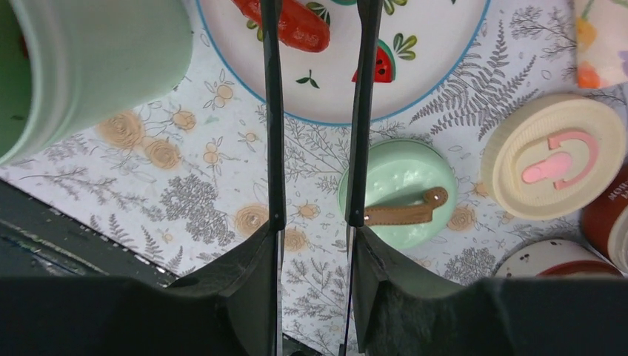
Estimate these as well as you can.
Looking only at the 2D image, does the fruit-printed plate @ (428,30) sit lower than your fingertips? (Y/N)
N
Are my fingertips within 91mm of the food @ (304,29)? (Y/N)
N
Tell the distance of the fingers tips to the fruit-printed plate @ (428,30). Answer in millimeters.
about 181mm
